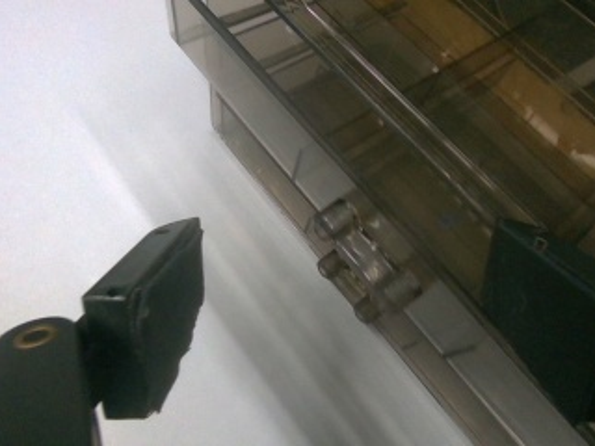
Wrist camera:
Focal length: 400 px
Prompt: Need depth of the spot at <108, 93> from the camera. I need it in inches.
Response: The spot at <108, 93> sits about 9.0 inches away.

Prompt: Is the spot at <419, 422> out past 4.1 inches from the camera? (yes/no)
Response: yes

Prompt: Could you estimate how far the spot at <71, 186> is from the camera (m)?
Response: Roughly 0.202 metres.

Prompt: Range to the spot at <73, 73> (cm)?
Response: Approximately 23.1 centimetres.

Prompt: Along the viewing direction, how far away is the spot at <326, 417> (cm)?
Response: The depth is 17.3 centimetres.

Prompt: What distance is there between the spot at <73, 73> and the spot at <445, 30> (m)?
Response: It's about 0.211 metres.

